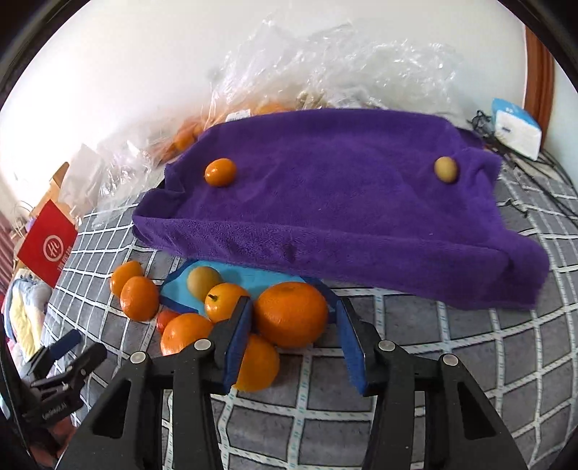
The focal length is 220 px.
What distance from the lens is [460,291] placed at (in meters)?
0.10

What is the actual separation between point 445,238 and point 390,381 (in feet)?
0.41

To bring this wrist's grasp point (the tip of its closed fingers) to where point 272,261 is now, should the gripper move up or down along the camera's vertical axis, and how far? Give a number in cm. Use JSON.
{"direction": "up", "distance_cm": 2.6}

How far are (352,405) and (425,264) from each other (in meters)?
0.09

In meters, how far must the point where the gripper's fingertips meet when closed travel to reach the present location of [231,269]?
0.07

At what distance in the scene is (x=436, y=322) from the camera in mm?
110

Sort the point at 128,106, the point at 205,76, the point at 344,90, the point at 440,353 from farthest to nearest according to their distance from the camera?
the point at 128,106, the point at 205,76, the point at 344,90, the point at 440,353

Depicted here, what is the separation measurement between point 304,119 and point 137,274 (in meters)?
0.26

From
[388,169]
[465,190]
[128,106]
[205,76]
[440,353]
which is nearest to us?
[440,353]

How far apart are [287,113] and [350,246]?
0.742 feet

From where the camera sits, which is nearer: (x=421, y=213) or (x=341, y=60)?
(x=421, y=213)

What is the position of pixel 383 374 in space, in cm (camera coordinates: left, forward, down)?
(-3.1, 6.4, 4.4)

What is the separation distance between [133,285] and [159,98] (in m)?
0.47

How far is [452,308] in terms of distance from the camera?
0.366 feet

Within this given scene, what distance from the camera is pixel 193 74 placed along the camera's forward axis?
327 millimetres

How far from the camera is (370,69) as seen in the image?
0.24m

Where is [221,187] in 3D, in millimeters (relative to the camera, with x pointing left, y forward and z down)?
(78, 228, -64)

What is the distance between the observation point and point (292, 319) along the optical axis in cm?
10.6

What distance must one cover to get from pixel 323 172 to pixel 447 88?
0.28 m

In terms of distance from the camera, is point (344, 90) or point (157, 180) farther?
point (157, 180)

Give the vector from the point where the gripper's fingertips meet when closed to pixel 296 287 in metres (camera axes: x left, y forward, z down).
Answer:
(-0.001, -0.012, -0.014)

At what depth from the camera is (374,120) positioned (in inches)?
8.85

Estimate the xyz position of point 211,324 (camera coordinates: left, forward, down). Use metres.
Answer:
(0.048, 0.120, 0.046)

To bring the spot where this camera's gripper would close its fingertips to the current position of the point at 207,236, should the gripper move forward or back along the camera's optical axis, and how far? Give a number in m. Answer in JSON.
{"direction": "forward", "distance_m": 0.026}

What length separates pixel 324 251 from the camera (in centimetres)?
12.9

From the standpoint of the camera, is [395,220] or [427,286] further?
[395,220]

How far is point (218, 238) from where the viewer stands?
15.2 cm
